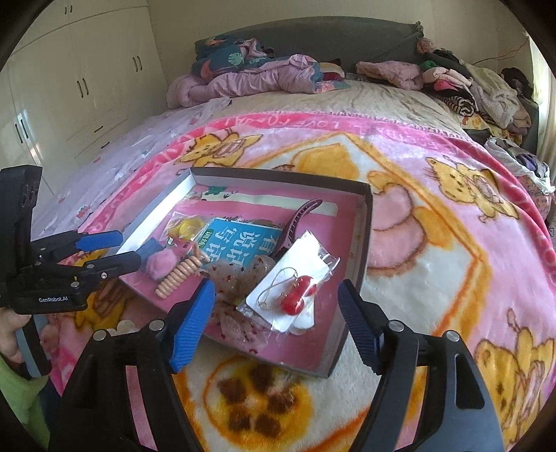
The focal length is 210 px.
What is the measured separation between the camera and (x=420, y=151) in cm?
37.7

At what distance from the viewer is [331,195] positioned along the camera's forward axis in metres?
0.281

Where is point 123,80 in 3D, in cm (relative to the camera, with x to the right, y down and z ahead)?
(-171.2, -166.0, 147.7)

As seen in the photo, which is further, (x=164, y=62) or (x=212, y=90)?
(x=164, y=62)

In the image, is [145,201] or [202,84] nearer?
[145,201]

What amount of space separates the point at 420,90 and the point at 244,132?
4.555 ft

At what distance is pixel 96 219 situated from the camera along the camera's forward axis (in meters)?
0.377

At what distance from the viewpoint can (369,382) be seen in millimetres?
128

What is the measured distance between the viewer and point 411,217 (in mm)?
246

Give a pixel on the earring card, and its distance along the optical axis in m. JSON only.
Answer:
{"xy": [295, 282], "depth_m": 0.156}

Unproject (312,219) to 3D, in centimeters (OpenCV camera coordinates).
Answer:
(4.7, -1.2, 26.9)

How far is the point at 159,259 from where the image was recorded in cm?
21.4

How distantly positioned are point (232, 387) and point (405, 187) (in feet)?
1.146

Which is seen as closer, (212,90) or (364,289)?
(364,289)

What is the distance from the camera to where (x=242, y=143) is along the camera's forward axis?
480 mm

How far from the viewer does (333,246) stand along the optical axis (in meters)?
0.236

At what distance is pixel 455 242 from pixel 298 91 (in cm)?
105.0

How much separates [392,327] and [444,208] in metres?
0.282
